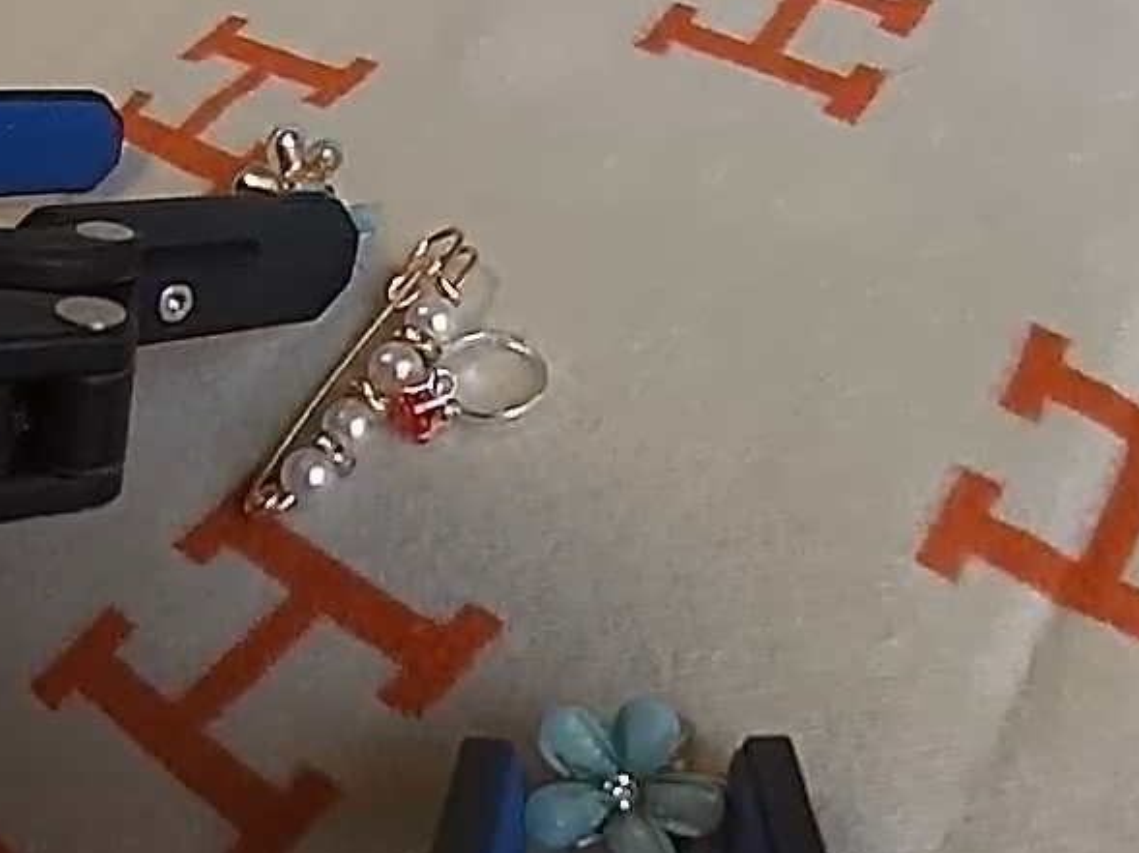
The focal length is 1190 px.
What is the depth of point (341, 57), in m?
0.215
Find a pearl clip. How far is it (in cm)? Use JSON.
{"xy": [399, 383], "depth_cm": 16.2}
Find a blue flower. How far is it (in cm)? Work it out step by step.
Position in the image: (623, 794)
Opposite edges: (594, 843), (664, 703)
Size in pixels = √((664 - 594)² + (843 - 703)²) = 157 px
Actual size ≈ 1.7 cm
Depth = focal length × actual size / size in pixels = 1190 × 1.7 / 157 = 12.9 cm
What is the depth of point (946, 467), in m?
0.152
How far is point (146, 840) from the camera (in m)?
0.131
